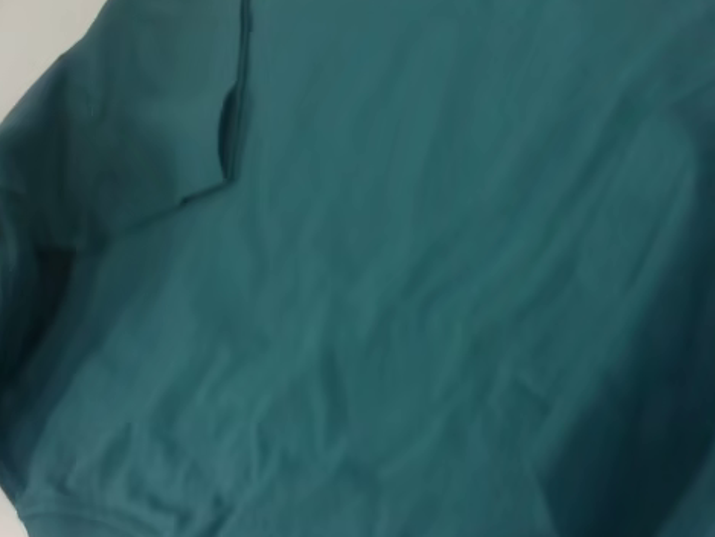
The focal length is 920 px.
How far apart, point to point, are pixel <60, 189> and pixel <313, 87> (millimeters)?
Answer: Approx. 163 mm.
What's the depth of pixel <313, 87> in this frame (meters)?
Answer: Approx. 0.385 m.
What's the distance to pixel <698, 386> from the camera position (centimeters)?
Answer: Approx. 22.9 cm.
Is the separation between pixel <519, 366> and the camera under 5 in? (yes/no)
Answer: No.
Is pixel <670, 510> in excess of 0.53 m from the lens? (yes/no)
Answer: No.
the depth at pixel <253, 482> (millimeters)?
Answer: Approx. 324 mm.
